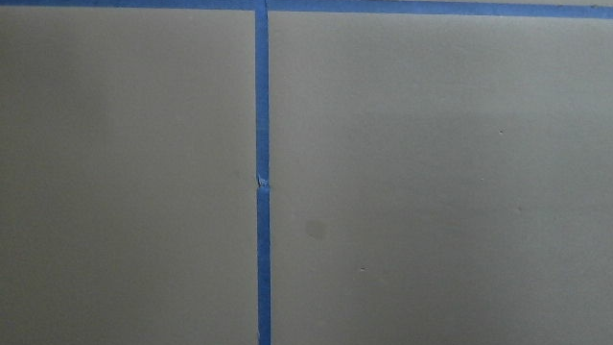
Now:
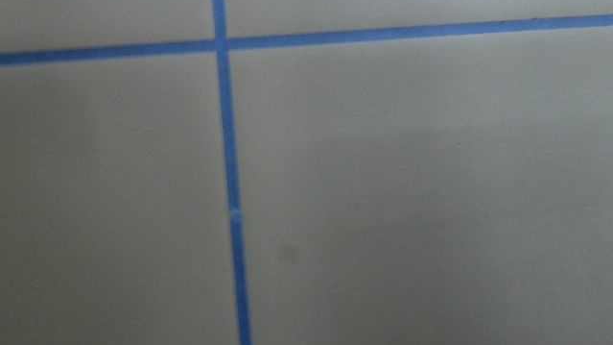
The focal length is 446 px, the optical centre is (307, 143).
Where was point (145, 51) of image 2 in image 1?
[179, 3]
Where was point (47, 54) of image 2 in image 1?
out of view
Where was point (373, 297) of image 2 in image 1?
[397, 282]
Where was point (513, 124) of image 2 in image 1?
[558, 115]
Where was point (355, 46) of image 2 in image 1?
[402, 18]
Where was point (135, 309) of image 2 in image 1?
[151, 275]
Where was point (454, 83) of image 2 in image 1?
[502, 66]
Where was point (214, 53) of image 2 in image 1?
[252, 12]
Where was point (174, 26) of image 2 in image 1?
out of view
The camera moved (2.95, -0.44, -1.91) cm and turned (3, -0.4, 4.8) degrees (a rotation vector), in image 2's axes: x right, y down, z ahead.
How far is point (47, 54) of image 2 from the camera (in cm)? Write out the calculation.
In image 1: out of view, so can't triangulate
Estimated depth ≈ 35.0 cm
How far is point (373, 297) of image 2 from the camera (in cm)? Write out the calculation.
In image 1: (397, 282)
Lens distortion: small
Without the rotation = (397, 282) rotated by (-3, 0.4, -4.8) degrees = (414, 300)
Parallax in x = 414 - 373 = 41 px
Pixels from centre = 414 - 307 = 107 px
Depth = (focal length * move right - pixels from centre * move ahead) / parallax = (446 * 2.95 - 107 * (-1.91)) / 41 = (1315.7 - (-204.37)) / 41 = 1520.07 / 41 = 37.1 cm
